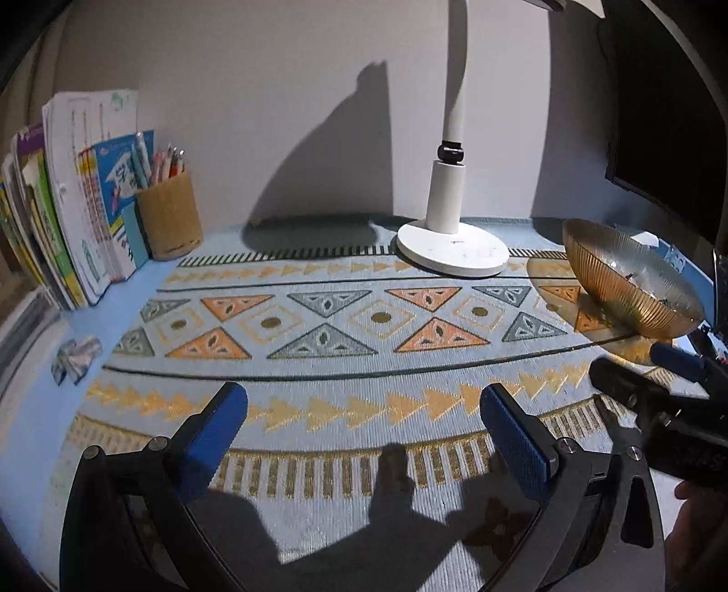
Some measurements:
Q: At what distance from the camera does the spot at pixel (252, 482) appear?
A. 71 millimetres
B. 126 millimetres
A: B
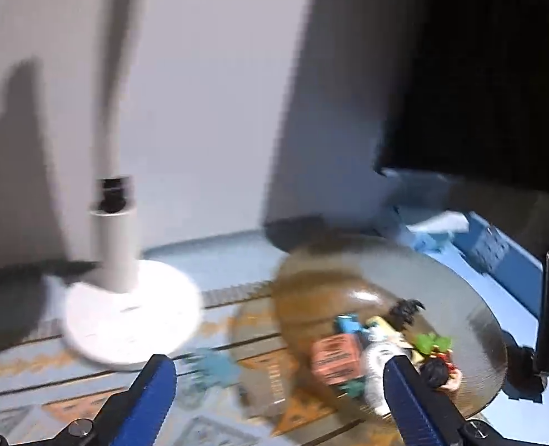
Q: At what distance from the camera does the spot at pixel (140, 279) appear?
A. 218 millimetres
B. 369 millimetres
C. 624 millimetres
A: B
